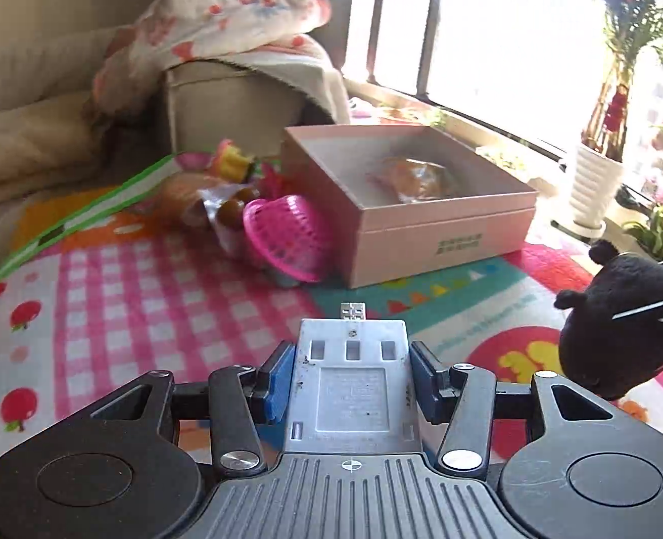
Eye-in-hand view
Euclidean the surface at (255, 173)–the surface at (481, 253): 276 mm.
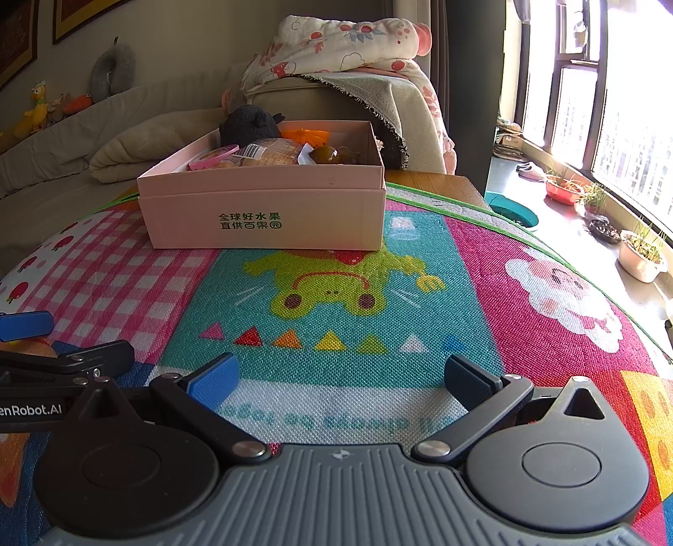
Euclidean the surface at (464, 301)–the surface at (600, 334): 110 mm.
